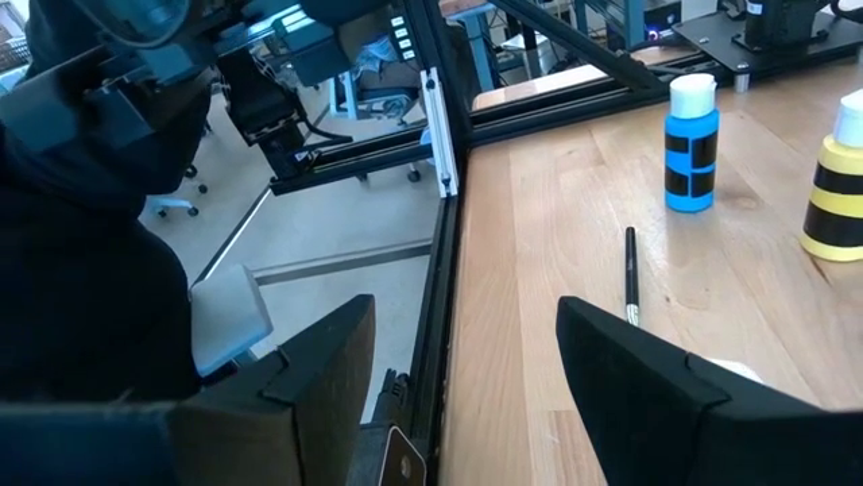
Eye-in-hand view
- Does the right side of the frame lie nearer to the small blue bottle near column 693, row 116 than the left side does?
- yes
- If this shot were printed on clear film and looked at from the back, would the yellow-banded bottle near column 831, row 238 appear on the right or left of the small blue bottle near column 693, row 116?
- left
